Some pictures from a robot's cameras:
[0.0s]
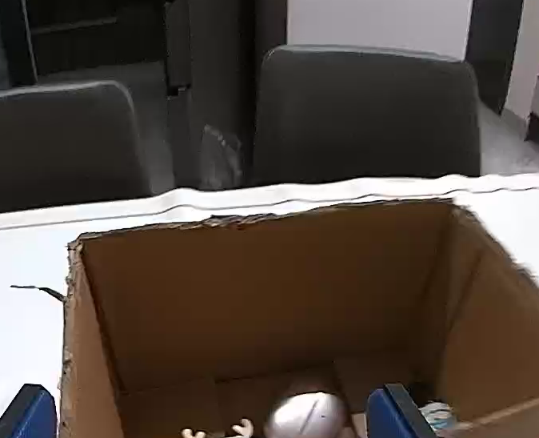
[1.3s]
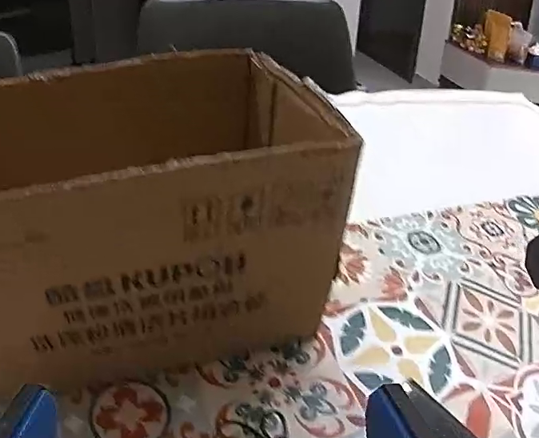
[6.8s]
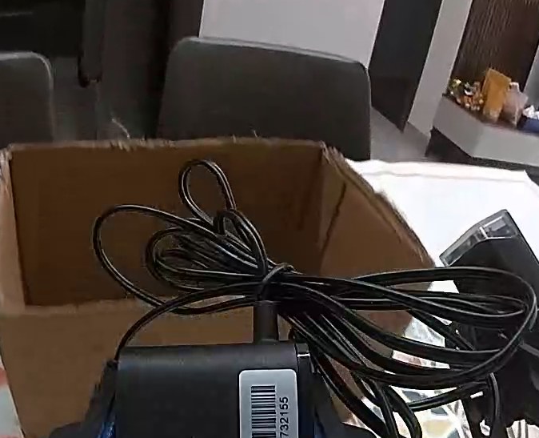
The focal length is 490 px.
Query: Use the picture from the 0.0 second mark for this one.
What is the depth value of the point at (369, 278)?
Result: 31.5 centimeters
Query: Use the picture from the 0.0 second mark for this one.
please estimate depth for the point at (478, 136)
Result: 77.4 centimeters
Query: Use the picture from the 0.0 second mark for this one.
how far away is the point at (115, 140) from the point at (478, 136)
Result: 57.5 centimeters
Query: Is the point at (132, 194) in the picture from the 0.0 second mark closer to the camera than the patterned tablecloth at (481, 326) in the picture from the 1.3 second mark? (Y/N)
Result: N
